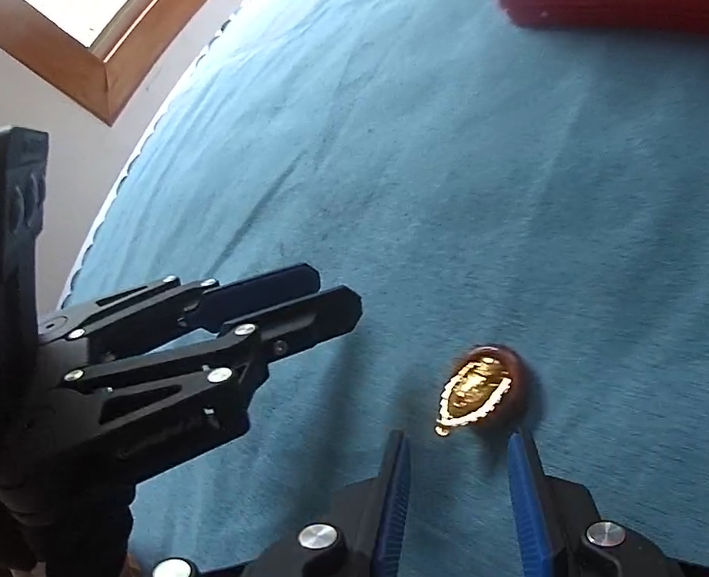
Prompt: Looking at this photo, would you say the surface at (269,223) is nearer to the camera than the surface at (373,217)?
Response: No

Prompt: What depth would a depth sensor at the camera report for the surface at (330,529), in centimeters?
Response: Maybe 7.9 cm.

Prompt: Compare the depth of the surface at (414,405) and the surface at (538,571); which is closer to the camera?
Response: The closer one is the surface at (538,571).

Prompt: Which is at a greater distance from the camera, the surface at (557,350) or the surface at (101,340)?
Response: That's the surface at (101,340).

Prompt: How far from the surface at (269,223) is the surface at (101,340), in centimeters?
Response: ~14.5 cm

